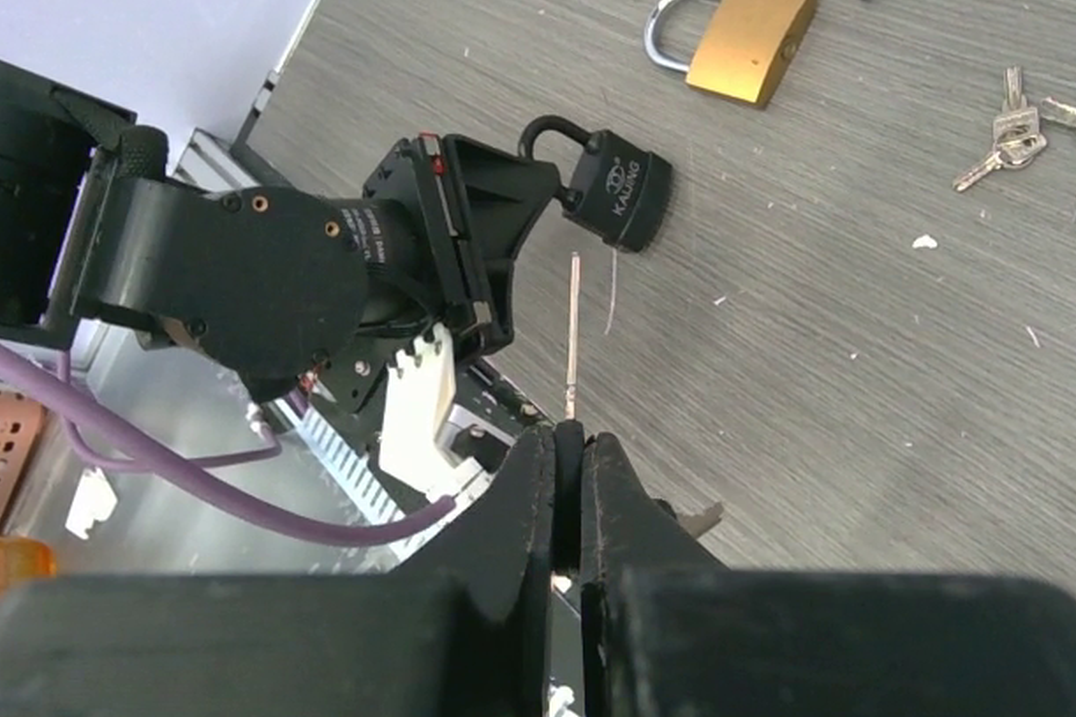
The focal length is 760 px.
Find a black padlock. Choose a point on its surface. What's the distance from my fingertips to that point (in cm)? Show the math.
Where the fingertips would meet: pixel (567, 447), depth ≈ 14.9 cm
Black padlock: pixel (615, 196), depth ≈ 41.7 cm
Ahead = object depth - fingertip depth = 41.7 - 14.9 = 26.8 cm
Right of the fingertips ≈ 2.1 cm
Down from the fingertips ≈ -10.5 cm
Distance = √(ahead² + right² + down²) = √(26.8² + 2.1² + (-10.5)²) = 28.9 cm
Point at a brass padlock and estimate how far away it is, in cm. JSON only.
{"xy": [765, 11], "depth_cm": 41.3}
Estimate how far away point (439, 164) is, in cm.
32.5
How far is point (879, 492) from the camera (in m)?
0.35
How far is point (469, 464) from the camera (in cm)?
31.6
